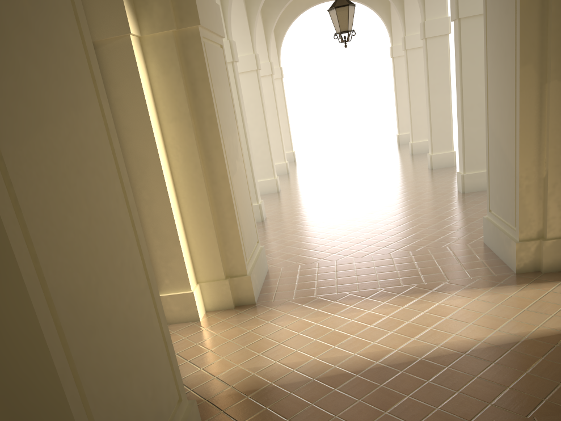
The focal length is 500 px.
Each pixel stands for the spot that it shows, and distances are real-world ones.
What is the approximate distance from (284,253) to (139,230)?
18.7ft

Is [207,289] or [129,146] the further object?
[207,289]

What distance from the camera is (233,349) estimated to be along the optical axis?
5.63 meters

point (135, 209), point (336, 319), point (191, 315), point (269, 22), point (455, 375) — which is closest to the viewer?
point (135, 209)

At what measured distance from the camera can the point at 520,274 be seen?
642cm

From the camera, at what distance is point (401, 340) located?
520cm

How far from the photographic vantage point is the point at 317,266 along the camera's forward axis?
806 centimetres

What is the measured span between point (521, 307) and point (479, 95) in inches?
264

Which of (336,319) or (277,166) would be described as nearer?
(336,319)

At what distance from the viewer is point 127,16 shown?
19.3 ft

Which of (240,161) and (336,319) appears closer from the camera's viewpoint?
(336,319)

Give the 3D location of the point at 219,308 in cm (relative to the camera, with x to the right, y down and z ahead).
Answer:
(-86, 137, 689)

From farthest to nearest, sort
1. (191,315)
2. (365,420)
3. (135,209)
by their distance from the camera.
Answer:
1. (191,315)
2. (365,420)
3. (135,209)

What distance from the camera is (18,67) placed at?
2.49 meters

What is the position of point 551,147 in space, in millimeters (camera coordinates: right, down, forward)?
(3200, -733, 6067)

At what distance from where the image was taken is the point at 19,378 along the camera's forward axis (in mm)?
2314

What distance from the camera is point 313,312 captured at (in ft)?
20.7

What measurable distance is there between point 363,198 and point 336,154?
10792mm

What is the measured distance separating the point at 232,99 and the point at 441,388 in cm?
521

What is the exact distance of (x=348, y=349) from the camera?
204 inches

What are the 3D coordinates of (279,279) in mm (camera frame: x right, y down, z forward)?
(-18, 1082, 7765)

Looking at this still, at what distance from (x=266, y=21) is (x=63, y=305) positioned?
1754 cm

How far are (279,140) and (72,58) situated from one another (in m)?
16.4
